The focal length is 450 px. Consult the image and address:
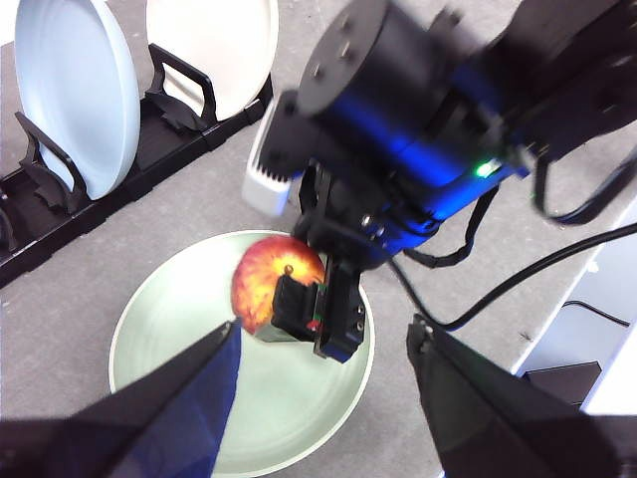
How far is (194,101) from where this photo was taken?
521 millimetres

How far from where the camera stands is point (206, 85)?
475 millimetres

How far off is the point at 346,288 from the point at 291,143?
87mm

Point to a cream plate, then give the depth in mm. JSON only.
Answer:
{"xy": [214, 51], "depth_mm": 505}

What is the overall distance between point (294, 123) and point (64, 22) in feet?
1.12

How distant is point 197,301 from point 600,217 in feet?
1.27

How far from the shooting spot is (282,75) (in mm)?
597

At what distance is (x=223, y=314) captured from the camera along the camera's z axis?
385mm

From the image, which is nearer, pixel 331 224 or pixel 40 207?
pixel 331 224

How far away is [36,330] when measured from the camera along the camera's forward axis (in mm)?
383

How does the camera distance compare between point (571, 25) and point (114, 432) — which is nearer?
point (114, 432)

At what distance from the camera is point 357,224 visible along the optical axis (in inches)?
9.58

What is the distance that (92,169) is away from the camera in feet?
1.44

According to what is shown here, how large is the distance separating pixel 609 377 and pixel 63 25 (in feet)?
1.83

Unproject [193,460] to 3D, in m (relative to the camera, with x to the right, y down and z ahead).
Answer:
(-0.028, 0.046, 0.095)

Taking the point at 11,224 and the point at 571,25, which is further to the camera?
the point at 11,224

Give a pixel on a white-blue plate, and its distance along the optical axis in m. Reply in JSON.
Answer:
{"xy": [75, 95], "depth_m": 0.443}

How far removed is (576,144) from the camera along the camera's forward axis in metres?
0.20

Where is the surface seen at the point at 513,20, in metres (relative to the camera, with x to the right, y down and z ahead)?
(0.079, -0.092, 0.191)
